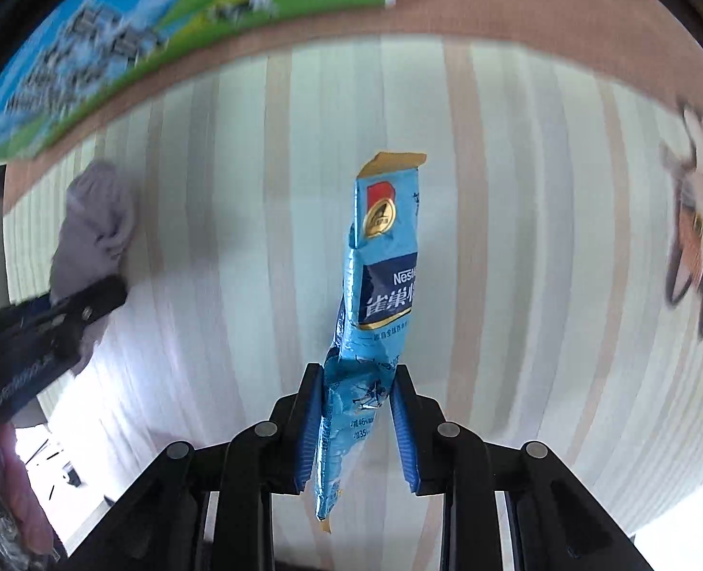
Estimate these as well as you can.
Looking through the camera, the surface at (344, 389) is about 0.098 m away.
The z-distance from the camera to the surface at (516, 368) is 0.124 m.
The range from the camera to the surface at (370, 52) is 0.099 m.
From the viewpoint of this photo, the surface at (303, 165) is 0.115 m away.
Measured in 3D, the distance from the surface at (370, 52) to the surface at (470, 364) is 0.148 m.
